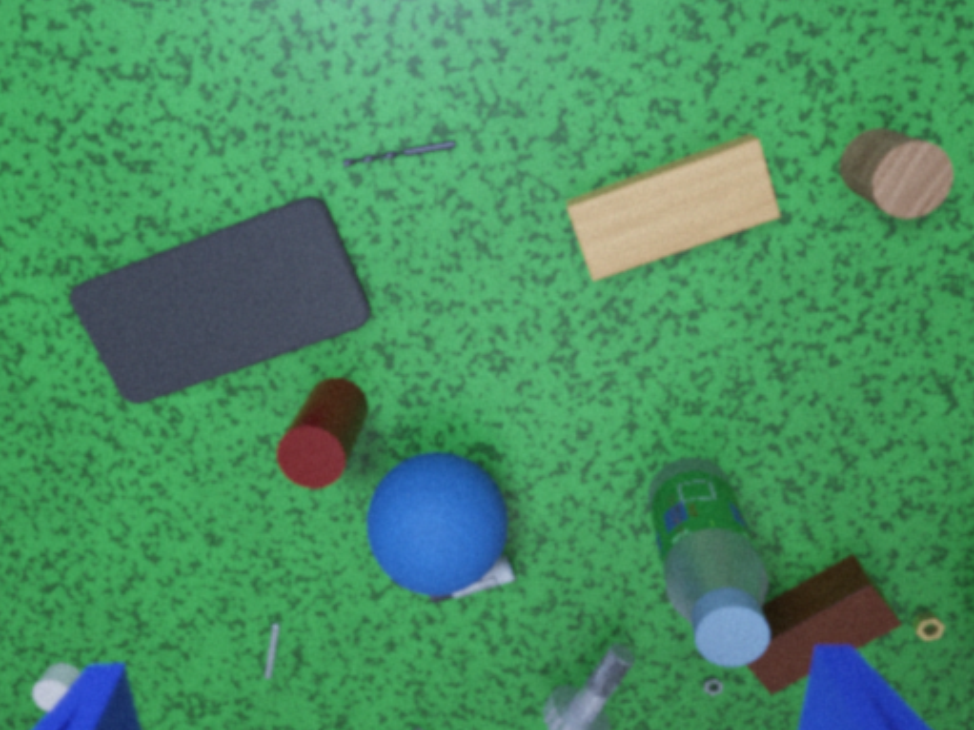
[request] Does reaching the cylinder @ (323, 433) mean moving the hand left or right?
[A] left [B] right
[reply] [A]
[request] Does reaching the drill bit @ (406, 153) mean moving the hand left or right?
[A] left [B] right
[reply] [A]
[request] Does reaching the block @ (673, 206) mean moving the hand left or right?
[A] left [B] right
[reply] [B]
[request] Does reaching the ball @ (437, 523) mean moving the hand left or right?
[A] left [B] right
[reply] [A]
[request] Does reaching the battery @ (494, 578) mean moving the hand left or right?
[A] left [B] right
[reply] [B]
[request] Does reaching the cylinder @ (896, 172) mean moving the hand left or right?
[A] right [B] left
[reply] [A]
